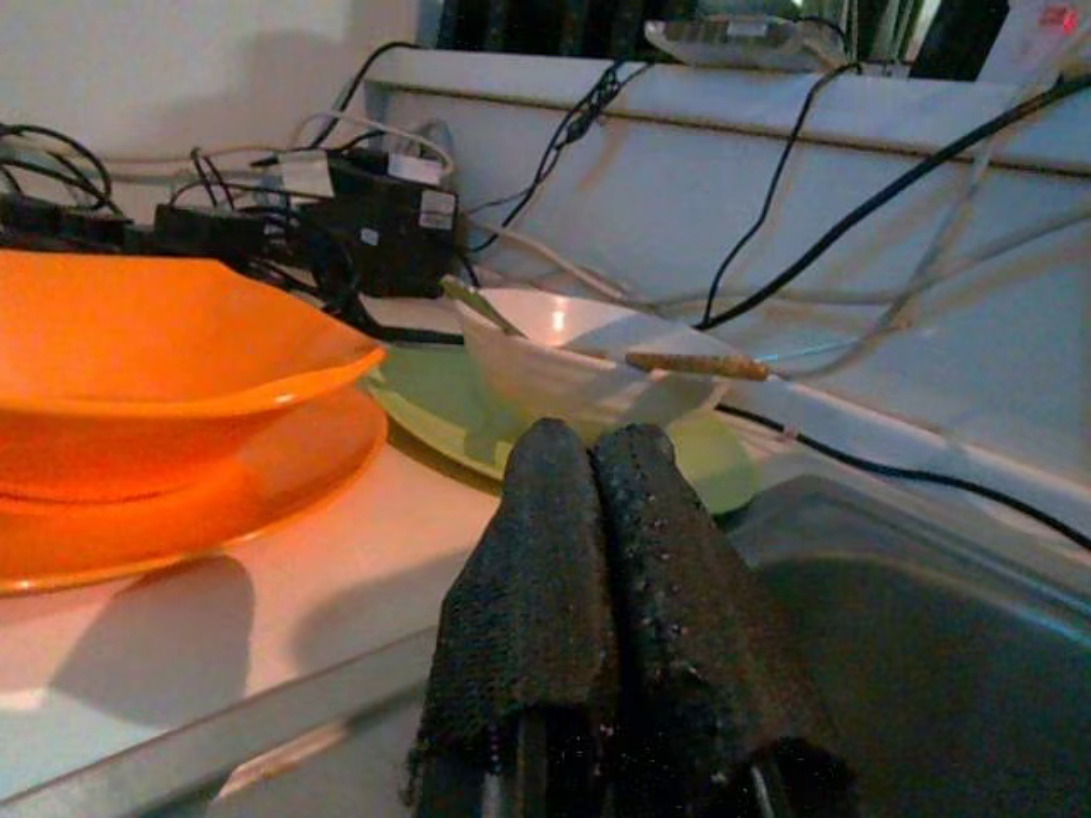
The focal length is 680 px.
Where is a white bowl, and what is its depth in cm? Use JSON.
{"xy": [548, 382], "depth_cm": 30.7}
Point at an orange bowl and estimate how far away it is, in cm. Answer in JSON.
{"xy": [99, 433], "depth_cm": 18.2}
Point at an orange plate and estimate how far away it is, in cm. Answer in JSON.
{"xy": [297, 460], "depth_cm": 27.5}
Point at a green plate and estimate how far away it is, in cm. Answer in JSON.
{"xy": [430, 391], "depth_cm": 38.5}
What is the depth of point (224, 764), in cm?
14.9
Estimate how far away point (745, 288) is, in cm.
46.5
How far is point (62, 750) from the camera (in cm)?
14.8
